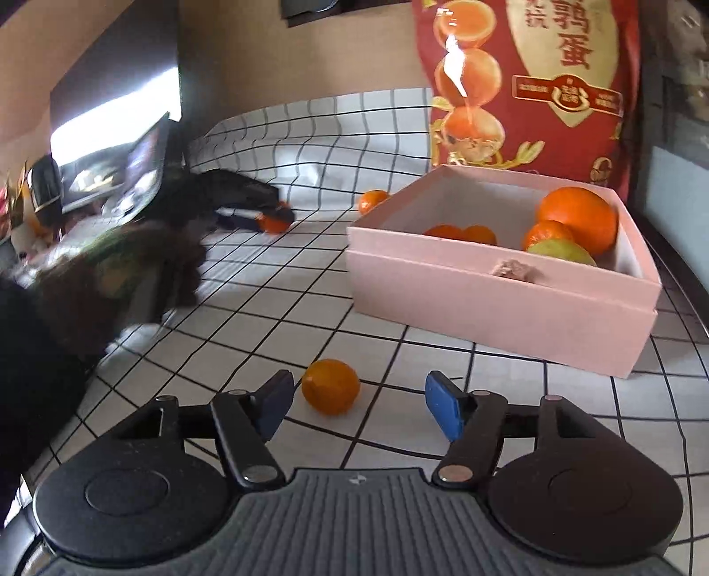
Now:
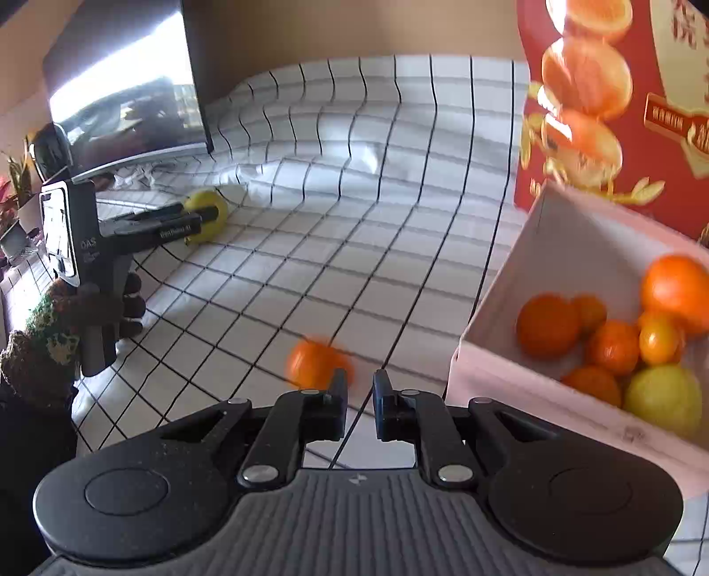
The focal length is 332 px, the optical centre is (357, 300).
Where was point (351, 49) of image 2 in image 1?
[303, 95]
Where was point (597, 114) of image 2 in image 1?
[477, 103]
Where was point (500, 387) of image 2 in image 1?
[381, 256]
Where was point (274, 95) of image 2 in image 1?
[242, 135]
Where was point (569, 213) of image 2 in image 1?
[465, 184]
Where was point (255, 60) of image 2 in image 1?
[230, 106]
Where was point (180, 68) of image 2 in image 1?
[171, 102]
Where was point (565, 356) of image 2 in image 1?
hidden
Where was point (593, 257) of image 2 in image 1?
[493, 217]
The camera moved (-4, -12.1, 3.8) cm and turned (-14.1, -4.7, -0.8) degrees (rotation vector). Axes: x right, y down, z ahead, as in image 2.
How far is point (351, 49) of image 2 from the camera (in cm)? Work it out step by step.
Same point in image 1: (303, 95)
Lens distortion: too large to triangulate
Estimated depth ≈ 32.7 cm
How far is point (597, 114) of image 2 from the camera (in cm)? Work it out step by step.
Same point in image 1: (477, 103)
Lens distortion: too large to triangulate
Estimated depth ≈ 18.2 cm
